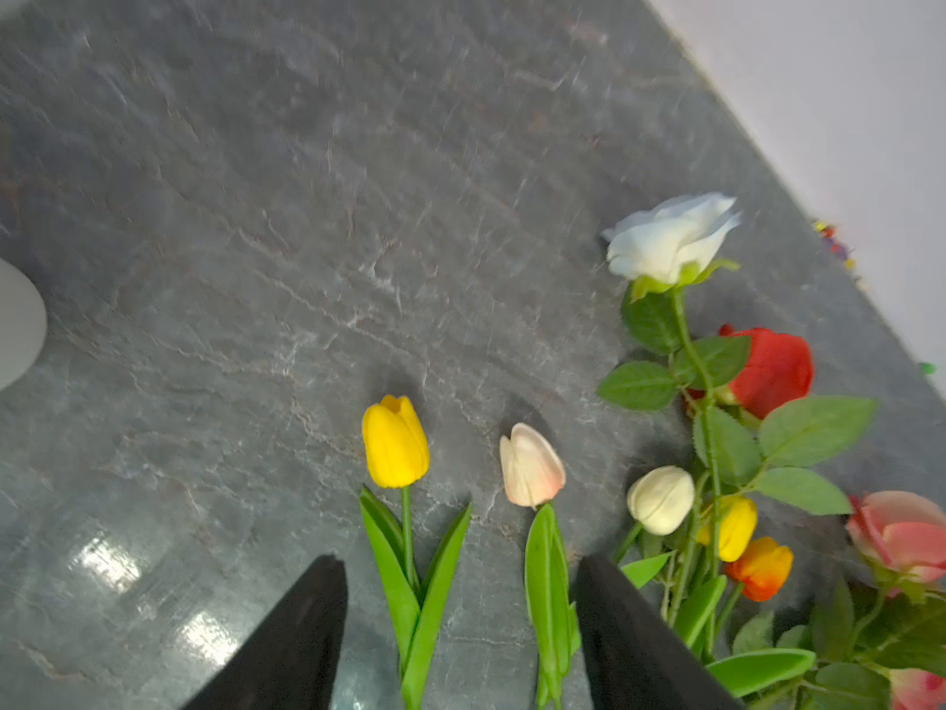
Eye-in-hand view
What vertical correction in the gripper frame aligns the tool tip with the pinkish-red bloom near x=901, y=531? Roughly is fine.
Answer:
down 17cm
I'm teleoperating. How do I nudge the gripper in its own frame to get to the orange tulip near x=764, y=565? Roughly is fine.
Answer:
right 22cm; down 17cm; forward 13cm
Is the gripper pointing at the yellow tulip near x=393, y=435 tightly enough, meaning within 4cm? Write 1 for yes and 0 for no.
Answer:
0
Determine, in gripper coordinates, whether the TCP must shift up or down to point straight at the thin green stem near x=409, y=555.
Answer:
down
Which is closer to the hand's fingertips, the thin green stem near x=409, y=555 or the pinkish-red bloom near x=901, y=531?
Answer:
the thin green stem
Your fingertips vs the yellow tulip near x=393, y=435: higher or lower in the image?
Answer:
lower
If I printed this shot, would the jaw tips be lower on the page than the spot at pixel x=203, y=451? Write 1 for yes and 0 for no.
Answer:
1
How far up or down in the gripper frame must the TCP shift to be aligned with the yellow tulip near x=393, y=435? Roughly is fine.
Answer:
down 4cm
